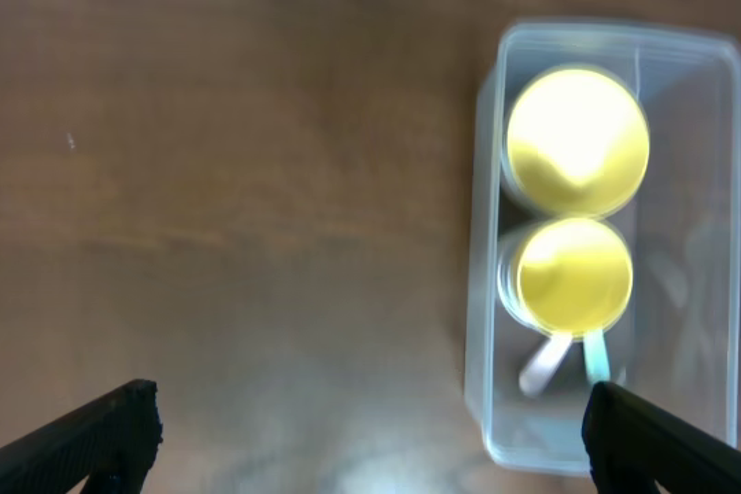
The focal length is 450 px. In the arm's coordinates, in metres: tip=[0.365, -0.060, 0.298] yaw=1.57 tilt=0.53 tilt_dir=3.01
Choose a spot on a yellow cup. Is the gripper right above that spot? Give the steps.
Yellow cup: pixel (577, 135)
Where the gripper would land: (337, 306)
Gap right in the picture ≈ 0.205 m
Gap up in the picture ≈ 0.151 m
Picture right, in the arm's axes = (cos(yaw), sin(yaw)) = (cos(1.57), sin(1.57)) = (0.001, 1.000)
Picture up, in the arm's axes = (-sin(yaw), cos(yaw)) = (-1.000, 0.001)
Move = gap right × picture right + gap up × picture up = 0.205 × (0.001, 1.000) + 0.151 × (-1.000, 0.001) = (-0.151, 0.205) m
Target = tip + move = (0.365, -0.060) + (-0.151, 0.205) = (0.214, 0.145) m
Distance to move = √((-0.151)² + 0.205²) = 0.255 m
Lined up (within 0.02 m)? 0.255 ≥ 0.02, so no
